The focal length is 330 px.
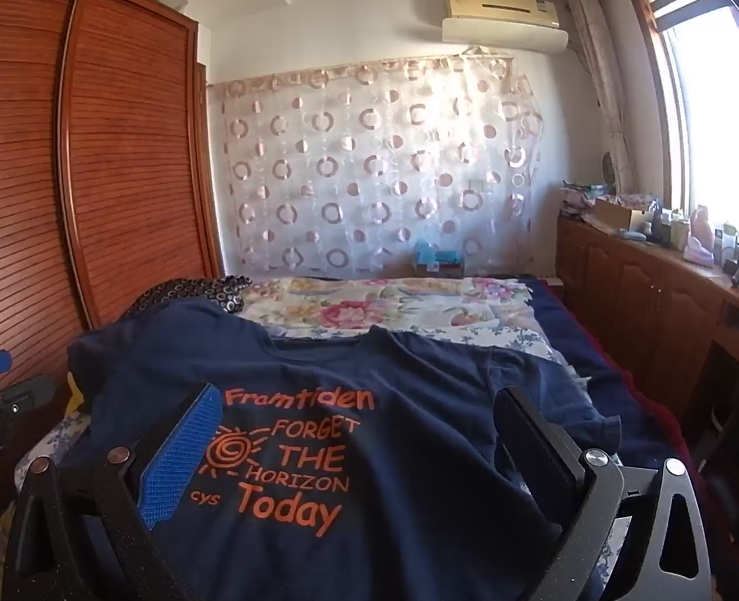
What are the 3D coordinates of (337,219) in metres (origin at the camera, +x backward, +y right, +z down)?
(-2.203, -0.218, -0.555)

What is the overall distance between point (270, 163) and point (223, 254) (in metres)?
0.812

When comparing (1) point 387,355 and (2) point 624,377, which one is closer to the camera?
(1) point 387,355

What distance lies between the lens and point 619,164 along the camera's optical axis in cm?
147.6

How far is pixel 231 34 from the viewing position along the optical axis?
1748 millimetres

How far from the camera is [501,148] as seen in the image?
1.876 m

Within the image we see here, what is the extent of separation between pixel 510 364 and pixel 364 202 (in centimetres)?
190.4

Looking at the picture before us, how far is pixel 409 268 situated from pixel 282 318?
1.211m

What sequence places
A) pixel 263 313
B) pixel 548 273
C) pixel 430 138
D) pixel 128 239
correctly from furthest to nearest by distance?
pixel 548 273, pixel 430 138, pixel 263 313, pixel 128 239

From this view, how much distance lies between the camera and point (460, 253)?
2171 millimetres

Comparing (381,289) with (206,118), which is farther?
(206,118)

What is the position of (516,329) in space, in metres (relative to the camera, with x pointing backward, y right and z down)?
(-0.504, 0.242, 0.049)

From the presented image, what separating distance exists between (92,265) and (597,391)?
1479mm

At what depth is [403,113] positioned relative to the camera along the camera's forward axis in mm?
1894

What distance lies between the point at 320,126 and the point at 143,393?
82.29 inches

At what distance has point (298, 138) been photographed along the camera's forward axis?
6.628 feet

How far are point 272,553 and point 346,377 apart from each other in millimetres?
248

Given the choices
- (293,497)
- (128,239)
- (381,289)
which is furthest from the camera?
(381,289)

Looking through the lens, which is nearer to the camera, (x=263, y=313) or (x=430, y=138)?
(x=263, y=313)

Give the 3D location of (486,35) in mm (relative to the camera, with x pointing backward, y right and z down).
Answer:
(-1513, 780, -1708)

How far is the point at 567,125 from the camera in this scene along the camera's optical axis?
5.773 ft

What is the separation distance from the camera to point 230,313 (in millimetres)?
512

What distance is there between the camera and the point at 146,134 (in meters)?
0.898
